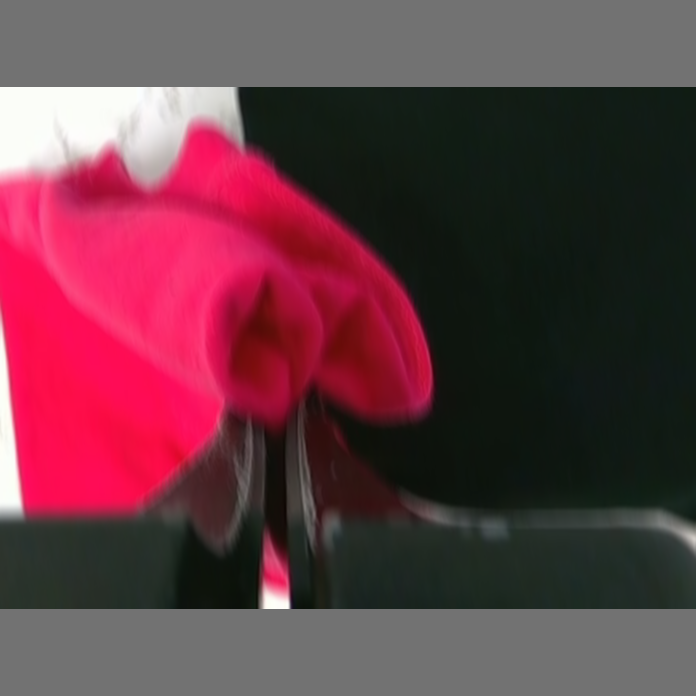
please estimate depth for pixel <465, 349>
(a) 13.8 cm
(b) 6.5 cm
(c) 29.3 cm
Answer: (c) 29.3 cm
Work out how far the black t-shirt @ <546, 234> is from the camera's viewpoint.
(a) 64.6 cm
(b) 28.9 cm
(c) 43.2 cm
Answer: (b) 28.9 cm
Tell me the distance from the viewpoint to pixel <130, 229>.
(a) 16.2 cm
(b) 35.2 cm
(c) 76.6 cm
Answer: (a) 16.2 cm
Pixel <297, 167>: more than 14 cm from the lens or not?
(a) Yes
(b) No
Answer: (a) Yes
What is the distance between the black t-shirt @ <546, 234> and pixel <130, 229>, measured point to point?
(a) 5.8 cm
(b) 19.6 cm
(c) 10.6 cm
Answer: (b) 19.6 cm
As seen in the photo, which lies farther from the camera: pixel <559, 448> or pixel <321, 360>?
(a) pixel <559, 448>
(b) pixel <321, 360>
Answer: (a) pixel <559, 448>
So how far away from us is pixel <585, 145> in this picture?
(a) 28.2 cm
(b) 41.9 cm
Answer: (a) 28.2 cm
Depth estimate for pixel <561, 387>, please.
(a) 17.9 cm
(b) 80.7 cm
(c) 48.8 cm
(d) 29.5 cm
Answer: (d) 29.5 cm
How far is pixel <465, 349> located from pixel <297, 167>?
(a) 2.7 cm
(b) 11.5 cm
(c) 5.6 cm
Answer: (b) 11.5 cm
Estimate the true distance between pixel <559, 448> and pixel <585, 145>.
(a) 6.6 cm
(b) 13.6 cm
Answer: (b) 13.6 cm
